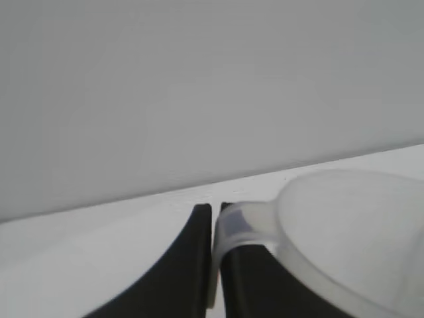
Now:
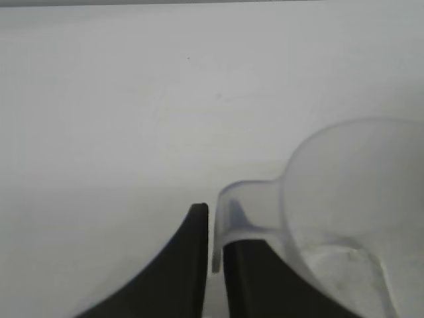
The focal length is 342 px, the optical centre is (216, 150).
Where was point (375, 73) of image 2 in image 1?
[366, 239]
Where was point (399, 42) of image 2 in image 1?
[381, 203]
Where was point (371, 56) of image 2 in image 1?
[361, 222]
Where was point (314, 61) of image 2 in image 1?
[315, 233]
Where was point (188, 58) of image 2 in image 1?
hidden
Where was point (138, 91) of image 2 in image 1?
hidden
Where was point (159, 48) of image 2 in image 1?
hidden
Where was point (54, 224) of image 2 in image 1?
out of view
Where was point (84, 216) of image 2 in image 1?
out of view
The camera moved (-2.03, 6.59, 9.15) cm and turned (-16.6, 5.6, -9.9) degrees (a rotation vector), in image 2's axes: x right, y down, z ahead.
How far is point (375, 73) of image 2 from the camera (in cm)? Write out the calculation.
Same point in image 1: (366, 239)
Lens distortion: small
With the camera's turn undone = (366, 239) rotated by (16.6, -5.6, 9.9) degrees = (315, 157)
Shift in y = 157 - 73 = 84 px
Pixels from centre = 157 - 150 = 7 px
Depth = (focal length * move down - pixels from centre * move ahead) / shift = (342 * 6.59 - 7 * 9.15) / 84 = (2253.78 - 64.05) / 84 = 2189.73 / 84 = 26.1 cm
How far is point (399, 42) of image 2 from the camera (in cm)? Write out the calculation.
Same point in image 1: (381, 203)
Lens distortion: small
With the camera's turn undone = (381, 203) rotated by (16.6, -5.6, 9.9) degrees = (337, 127)
Shift in y = 127 - 42 = 85 px
Pixels from centre = 127 - 150 = -23 px
Depth = (focal length * move down - pixels from centre * move ahead) / shift = (342 * 6.59 - (-23) * 9.15) / 85 = (2253.78 - (-210.45)) / 85 = 2464.23 / 85 = 29.0 cm
